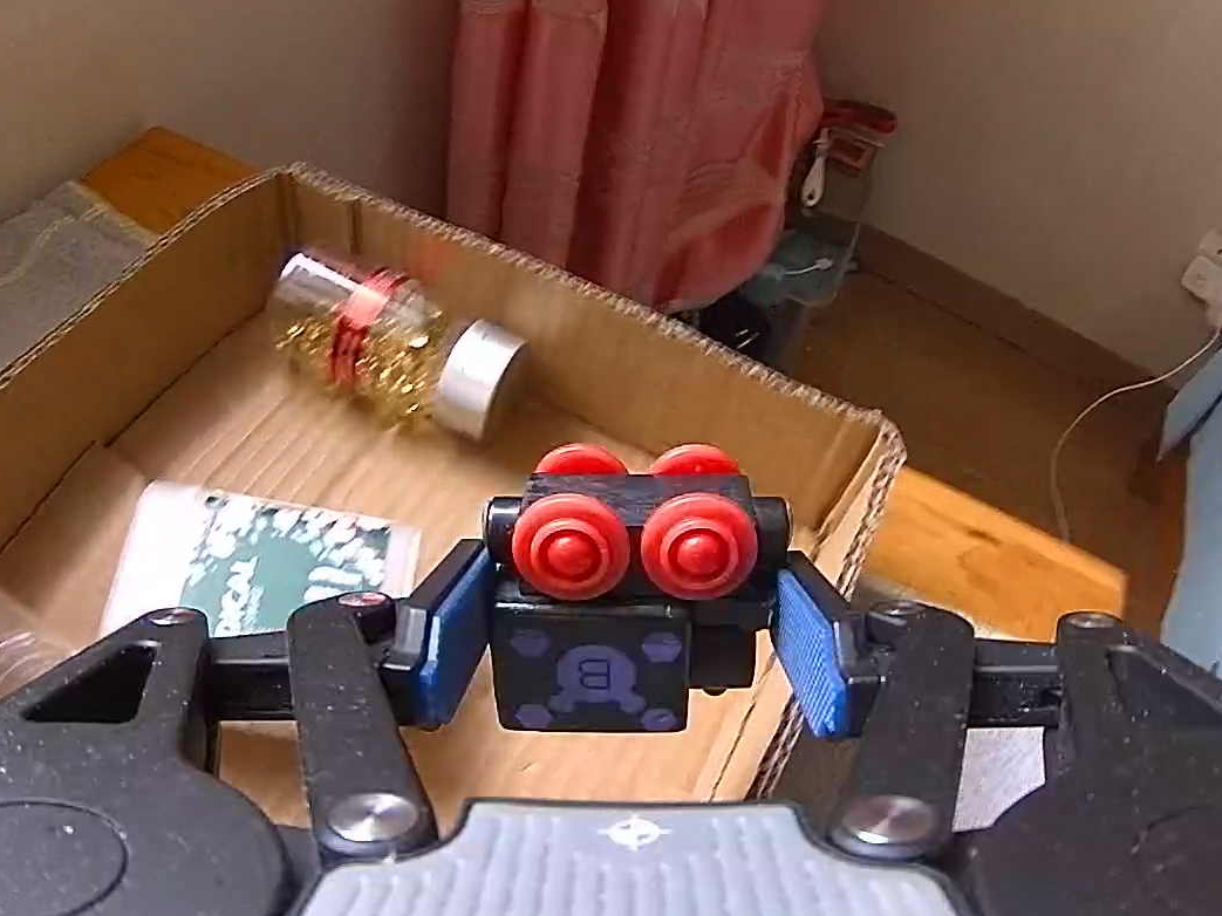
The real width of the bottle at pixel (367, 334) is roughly 2 inches.
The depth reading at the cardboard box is 12 inches.
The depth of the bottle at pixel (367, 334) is 11 inches.
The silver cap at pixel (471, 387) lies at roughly 11 inches from the camera.
